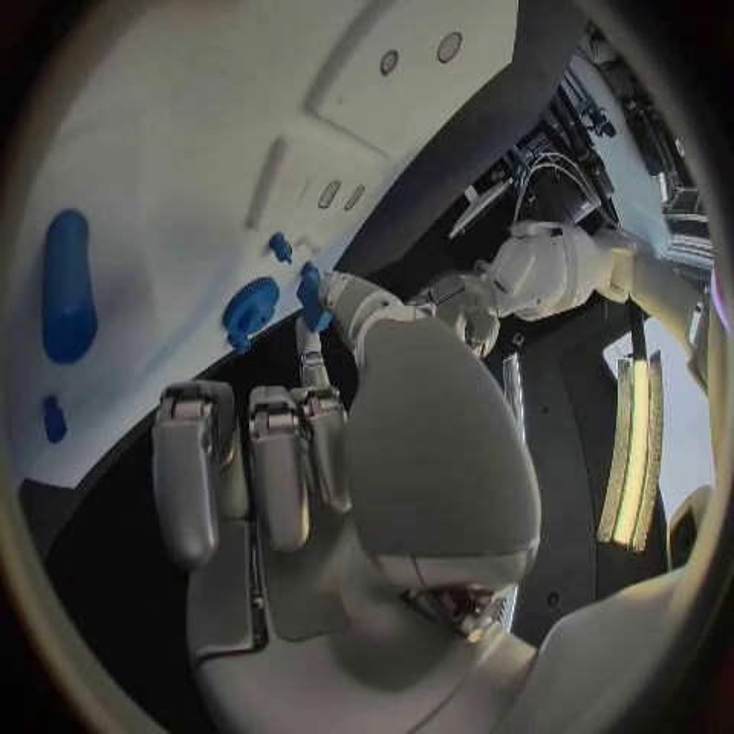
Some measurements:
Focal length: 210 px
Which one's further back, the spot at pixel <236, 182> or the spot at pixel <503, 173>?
The spot at pixel <503, 173>

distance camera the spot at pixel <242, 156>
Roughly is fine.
7 cm

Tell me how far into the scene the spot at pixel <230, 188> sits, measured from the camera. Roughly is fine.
8 cm

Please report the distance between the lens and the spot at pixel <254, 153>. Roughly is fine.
7 cm

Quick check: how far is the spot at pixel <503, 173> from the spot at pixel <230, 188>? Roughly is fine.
172 cm

